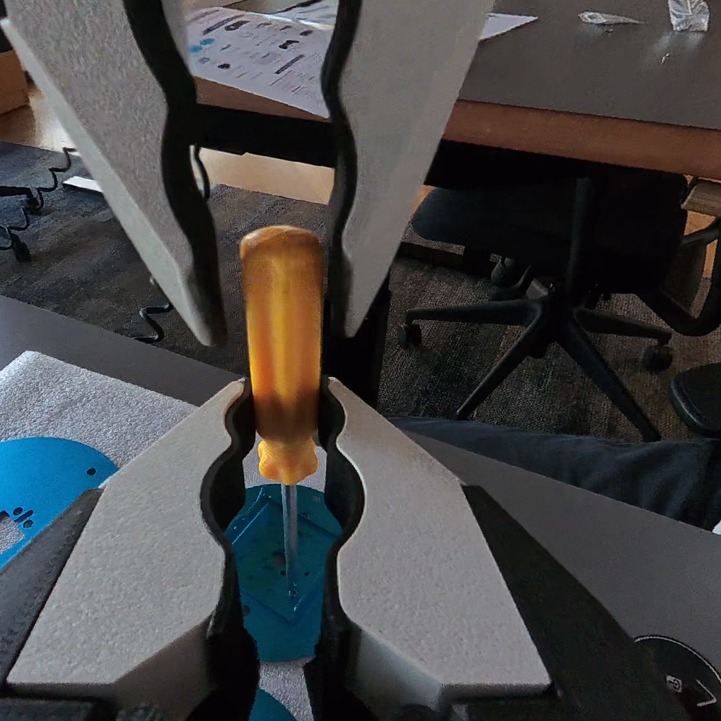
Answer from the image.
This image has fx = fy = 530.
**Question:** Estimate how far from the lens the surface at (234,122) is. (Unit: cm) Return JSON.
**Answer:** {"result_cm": 58.1}

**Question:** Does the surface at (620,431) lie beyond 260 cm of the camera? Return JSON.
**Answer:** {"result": false}

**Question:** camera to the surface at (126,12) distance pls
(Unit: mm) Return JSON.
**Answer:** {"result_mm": 80}

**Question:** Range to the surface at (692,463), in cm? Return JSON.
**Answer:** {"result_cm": 43.0}

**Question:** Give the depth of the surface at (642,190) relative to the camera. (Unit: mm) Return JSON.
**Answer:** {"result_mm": 1053}

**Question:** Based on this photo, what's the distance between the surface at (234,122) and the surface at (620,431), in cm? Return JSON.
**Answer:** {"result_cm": 110.0}

